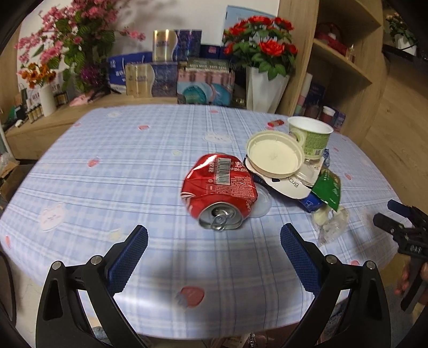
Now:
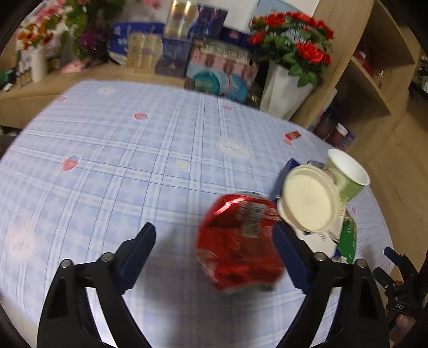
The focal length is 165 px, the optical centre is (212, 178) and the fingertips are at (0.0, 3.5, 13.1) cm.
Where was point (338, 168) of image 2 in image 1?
[296, 126]
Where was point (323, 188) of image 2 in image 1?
[286, 145]
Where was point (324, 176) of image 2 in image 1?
[286, 136]
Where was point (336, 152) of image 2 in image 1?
[298, 118]
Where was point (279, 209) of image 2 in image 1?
[246, 164]
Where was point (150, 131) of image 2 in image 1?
[151, 136]
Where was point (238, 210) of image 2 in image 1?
[209, 164]
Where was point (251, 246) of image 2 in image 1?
[223, 189]
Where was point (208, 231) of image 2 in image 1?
[188, 182]
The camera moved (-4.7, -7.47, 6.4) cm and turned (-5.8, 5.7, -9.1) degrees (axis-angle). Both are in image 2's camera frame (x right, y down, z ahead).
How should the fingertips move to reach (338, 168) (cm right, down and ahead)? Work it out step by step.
Same point in image 1: (296, 126)
Lens distortion: too large to triangulate
Depth: about 17.8 cm
Right of the camera: about 17.3 cm
Down from the camera: about -1.3 cm
From the fingertips = (right, down, depth) - fingertips = (17.3, -1.3, 17.8) - (0.0, 3.5, 13.1) = (17.3, -4.8, 4.7) cm
Between the fingers? no
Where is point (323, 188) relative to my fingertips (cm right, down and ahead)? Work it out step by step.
Same point in image 1: (286, 145)
Lens distortion: too large to triangulate
Depth: about 19.2 cm
Right of the camera: about 15.5 cm
Down from the camera: about 1.5 cm
From the fingertips = (right, down, depth) - fingertips = (15.5, 1.5, 19.2) - (0.0, 3.5, 13.1) = (15.5, -2.0, 6.1) cm
Between the fingers? no
